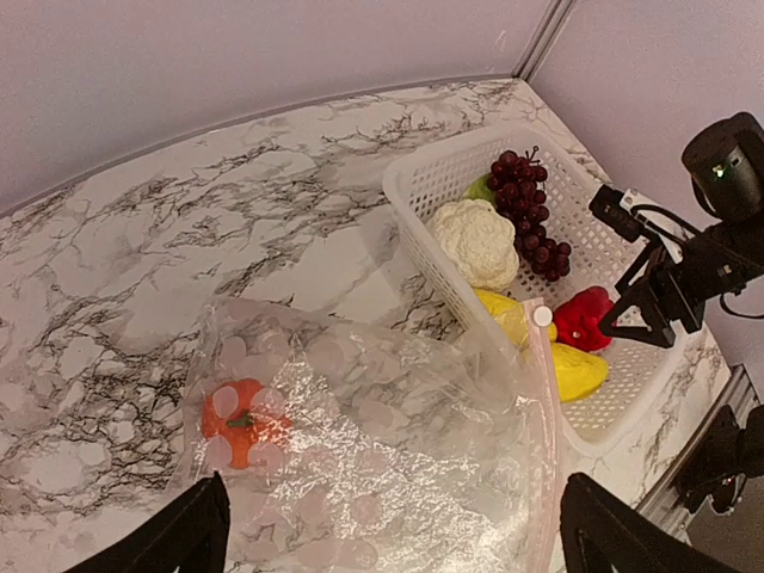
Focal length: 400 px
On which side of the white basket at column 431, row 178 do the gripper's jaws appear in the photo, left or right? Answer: left
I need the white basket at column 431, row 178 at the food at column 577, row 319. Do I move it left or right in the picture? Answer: right
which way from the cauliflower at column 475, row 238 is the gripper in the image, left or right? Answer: left
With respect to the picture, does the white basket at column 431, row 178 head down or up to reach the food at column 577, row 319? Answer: down
